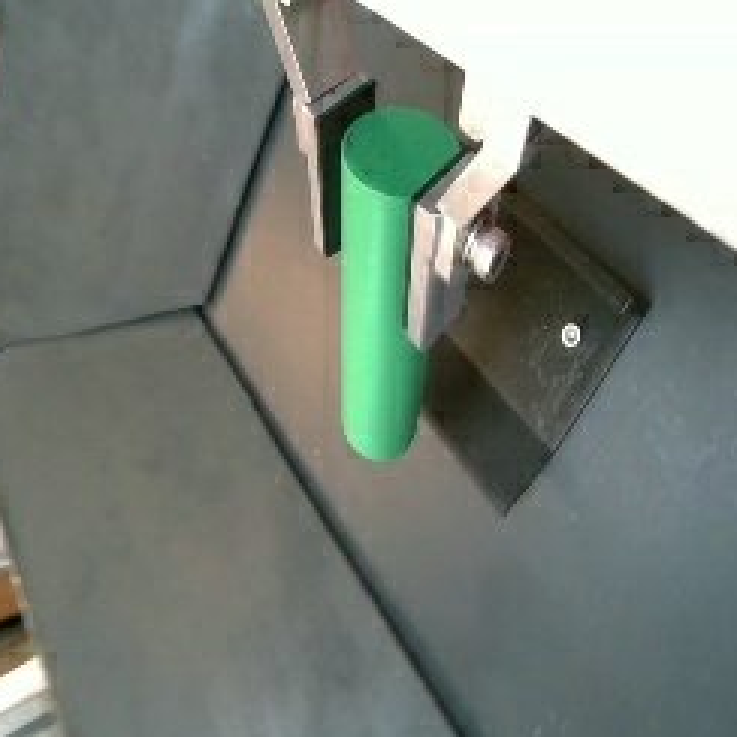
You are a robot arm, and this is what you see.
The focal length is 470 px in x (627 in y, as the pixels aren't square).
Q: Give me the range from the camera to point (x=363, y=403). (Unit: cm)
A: Depth: 17.5 centimetres.
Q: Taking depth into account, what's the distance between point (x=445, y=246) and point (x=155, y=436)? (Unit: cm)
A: They're about 36.1 centimetres apart.
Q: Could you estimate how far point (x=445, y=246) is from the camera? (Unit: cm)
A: Close to 10.8 centimetres.
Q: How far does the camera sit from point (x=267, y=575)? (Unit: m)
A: Somewhere near 0.351 metres.
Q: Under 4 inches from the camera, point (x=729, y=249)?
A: No.
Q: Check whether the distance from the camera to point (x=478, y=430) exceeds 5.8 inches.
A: Yes.
